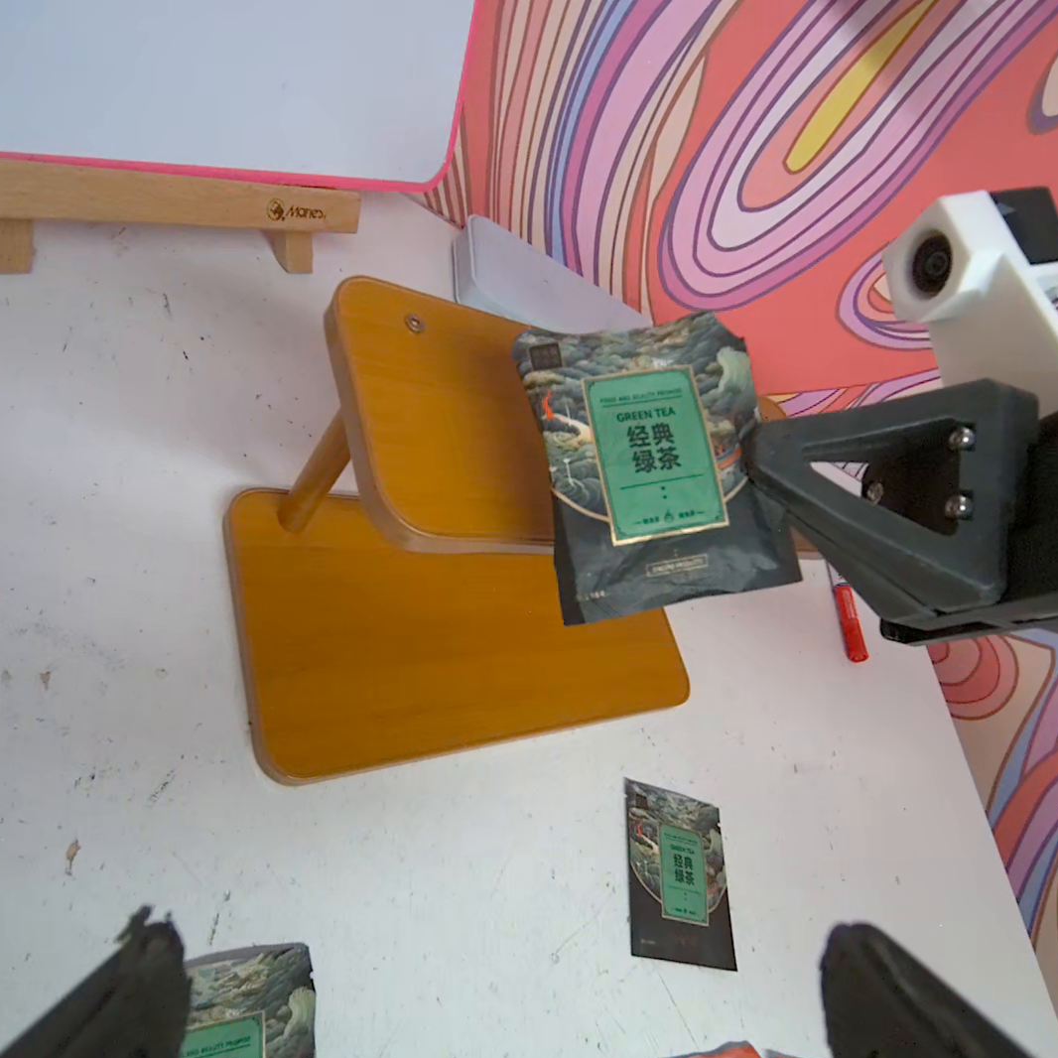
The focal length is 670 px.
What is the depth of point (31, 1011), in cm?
21.3
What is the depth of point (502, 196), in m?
0.565
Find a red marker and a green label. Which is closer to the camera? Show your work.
Red marker: at (848, 630), depth ≈ 64.4 cm
Green label: at (642, 407), depth ≈ 20.7 cm
Depths: 20.7 < 64.4
Closer to the camera: green label
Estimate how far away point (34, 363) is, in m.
0.298
